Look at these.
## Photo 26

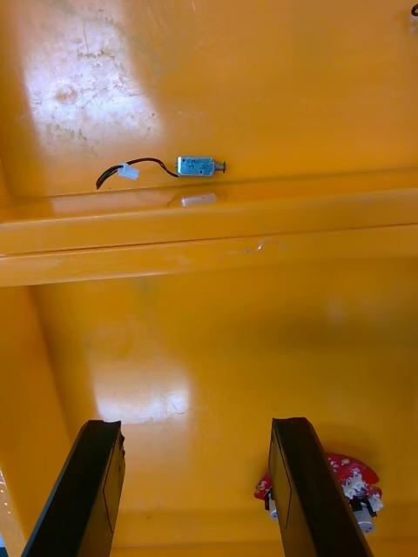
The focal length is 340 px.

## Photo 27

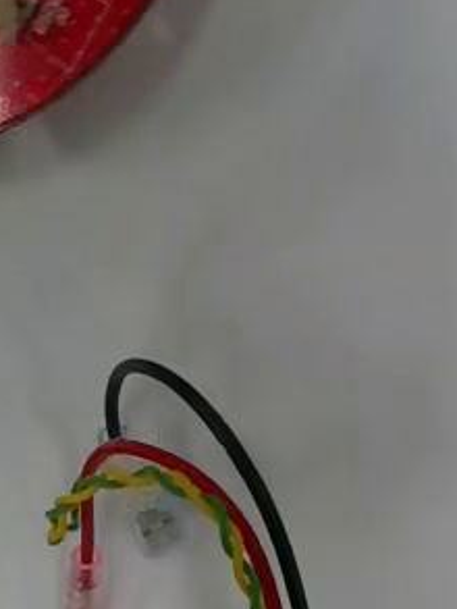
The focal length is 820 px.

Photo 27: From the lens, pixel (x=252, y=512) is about 12.9 centimetres away.
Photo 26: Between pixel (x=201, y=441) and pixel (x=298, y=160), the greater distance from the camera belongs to pixel (x=201, y=441).
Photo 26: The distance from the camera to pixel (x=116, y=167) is 20.4 centimetres.
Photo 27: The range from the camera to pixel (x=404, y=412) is 12.1 centimetres.
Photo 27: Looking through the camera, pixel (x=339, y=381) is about 12.2 centimetres away.
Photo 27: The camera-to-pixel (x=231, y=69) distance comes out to 11.5 centimetres.
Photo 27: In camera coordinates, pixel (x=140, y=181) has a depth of 12.1 centimetres.
